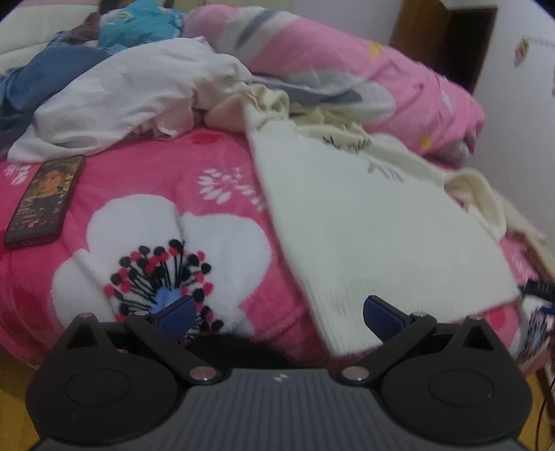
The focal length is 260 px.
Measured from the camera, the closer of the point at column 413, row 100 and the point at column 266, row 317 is the point at column 266, row 317.
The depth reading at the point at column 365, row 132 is 53.1 cm.
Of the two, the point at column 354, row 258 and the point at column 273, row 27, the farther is the point at column 273, row 27.
